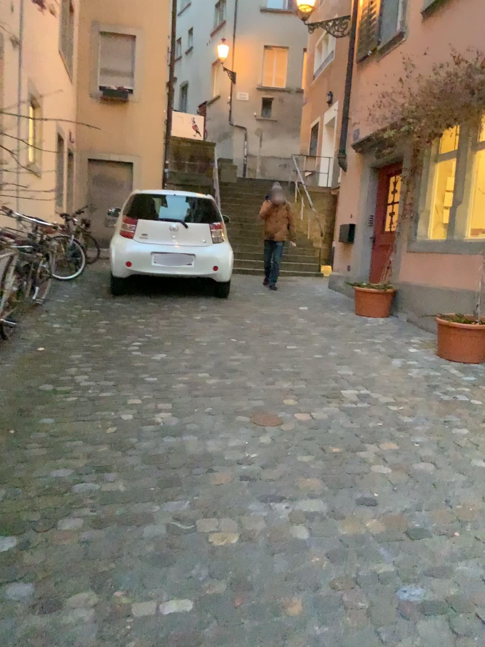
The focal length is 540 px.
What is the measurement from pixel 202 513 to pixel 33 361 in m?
2.43

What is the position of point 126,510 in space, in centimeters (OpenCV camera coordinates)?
(-48, 81, 223)

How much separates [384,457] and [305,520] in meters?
0.79

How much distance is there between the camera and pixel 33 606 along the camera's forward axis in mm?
1699

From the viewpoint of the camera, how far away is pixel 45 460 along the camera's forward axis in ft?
8.66

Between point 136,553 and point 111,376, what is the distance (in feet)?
6.81

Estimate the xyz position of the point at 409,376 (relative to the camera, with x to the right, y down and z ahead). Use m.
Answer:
(1.33, 0.48, 4.27)

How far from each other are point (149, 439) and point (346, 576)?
1.36 m

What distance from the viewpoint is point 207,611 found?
1688mm

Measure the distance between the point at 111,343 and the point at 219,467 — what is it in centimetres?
241

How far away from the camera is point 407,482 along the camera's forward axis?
101 inches

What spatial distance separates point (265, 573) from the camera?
188 cm

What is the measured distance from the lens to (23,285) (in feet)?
15.4

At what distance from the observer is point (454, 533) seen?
2.17 m

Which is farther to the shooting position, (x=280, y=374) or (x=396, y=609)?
(x=280, y=374)

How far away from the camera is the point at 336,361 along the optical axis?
4.58 metres

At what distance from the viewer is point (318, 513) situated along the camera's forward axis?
2.27 m

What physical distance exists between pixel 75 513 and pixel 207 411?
126 cm

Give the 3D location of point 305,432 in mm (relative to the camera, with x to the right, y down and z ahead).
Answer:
(371, 670, 3107)
